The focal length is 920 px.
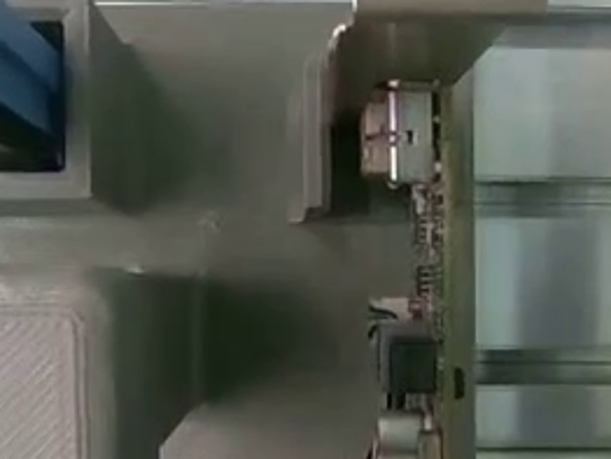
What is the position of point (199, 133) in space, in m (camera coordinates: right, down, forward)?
(-0.024, -0.021, 0.211)

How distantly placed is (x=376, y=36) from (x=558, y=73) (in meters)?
0.130

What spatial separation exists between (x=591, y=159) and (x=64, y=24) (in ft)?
0.400

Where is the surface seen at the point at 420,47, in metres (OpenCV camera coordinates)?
(0.013, -0.020, 0.106)

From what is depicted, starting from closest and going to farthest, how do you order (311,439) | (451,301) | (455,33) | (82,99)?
(455,33) < (451,301) < (82,99) < (311,439)

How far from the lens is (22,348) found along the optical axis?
6.9 cm

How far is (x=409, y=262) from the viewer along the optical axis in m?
0.210

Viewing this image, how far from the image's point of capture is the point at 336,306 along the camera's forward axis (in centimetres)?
20.9

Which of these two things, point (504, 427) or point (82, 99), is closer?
point (82, 99)

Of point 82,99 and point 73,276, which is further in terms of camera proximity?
point 82,99

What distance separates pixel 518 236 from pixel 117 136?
0.095m

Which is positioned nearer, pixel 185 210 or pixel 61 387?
pixel 61 387

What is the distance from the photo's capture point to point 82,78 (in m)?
0.172

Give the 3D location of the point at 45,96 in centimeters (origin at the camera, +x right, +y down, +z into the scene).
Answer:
(-4.6, -2.3, 16.6)

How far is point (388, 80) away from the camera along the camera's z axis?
12.6cm

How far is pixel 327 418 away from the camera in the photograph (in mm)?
208

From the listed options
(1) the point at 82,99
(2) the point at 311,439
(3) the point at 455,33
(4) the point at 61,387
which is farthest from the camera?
(2) the point at 311,439

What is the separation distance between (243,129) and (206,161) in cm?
1.1

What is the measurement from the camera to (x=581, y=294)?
21.6 cm

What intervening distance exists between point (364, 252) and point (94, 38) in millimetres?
75

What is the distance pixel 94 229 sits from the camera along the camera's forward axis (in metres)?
0.209

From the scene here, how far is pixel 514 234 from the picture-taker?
0.710 feet
